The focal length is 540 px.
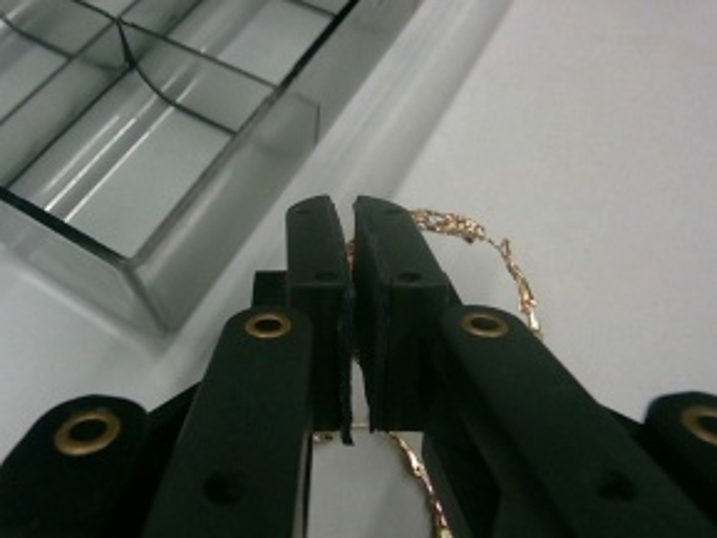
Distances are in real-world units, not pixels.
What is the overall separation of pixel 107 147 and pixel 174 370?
7.0 centimetres

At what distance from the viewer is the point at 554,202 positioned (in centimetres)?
15.3

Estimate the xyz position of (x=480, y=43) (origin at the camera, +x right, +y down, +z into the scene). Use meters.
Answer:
(0.039, -0.074, 0.180)

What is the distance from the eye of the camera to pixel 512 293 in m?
0.138

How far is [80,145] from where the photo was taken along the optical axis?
0.471 ft

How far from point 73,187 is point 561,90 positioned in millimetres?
147

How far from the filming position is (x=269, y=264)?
13.6cm

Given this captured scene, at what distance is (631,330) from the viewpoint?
137 mm

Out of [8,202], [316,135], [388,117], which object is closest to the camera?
[8,202]

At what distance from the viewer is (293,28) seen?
17.5cm

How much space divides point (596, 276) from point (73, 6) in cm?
15.7

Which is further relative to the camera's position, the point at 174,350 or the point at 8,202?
the point at 174,350

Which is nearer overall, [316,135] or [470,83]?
[316,135]

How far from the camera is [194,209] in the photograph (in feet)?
0.300

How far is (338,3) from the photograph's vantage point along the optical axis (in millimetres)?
181

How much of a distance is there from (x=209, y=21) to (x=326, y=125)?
0.062m

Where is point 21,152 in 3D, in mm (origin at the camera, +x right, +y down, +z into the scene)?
(-95, -33, 143)

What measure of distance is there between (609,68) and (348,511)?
0.156 m

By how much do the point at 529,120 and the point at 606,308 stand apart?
0.061 meters

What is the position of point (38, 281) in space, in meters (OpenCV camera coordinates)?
(-0.081, 0.003, 0.128)

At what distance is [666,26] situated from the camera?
0.190m

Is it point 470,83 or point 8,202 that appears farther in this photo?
point 470,83

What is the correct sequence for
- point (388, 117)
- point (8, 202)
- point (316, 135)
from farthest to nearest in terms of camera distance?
point (388, 117) > point (316, 135) > point (8, 202)
